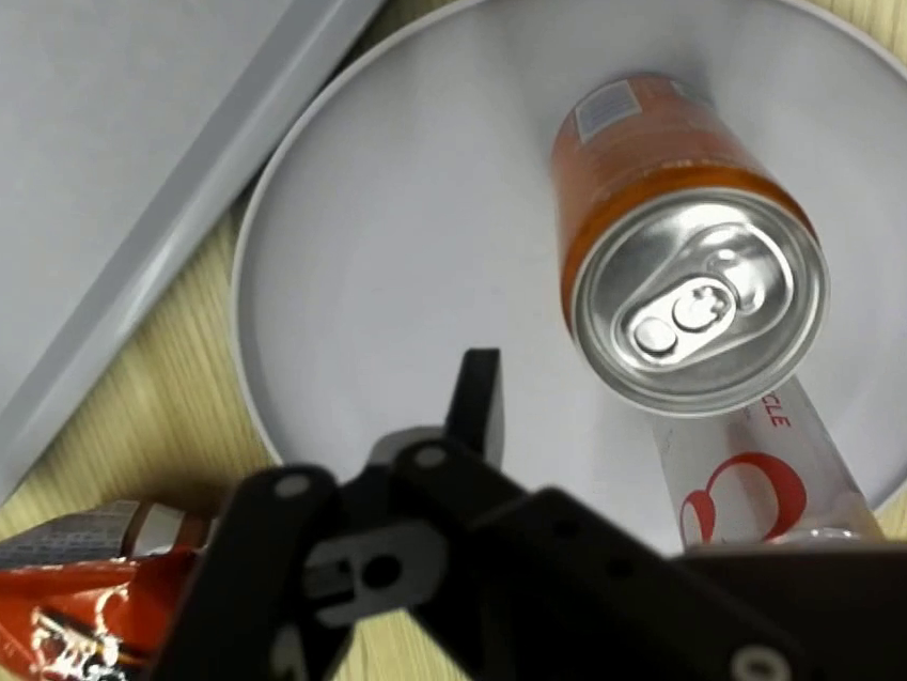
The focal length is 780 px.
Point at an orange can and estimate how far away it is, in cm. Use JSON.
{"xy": [676, 228], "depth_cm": 15.5}
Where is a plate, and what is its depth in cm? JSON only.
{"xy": [388, 264], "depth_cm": 26.9}
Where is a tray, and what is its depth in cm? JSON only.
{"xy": [67, 145], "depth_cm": 24.5}
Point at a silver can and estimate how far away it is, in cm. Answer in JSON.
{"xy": [750, 471], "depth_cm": 22.7}
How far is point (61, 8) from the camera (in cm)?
22.5
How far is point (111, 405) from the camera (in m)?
0.298
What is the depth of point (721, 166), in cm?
15.8
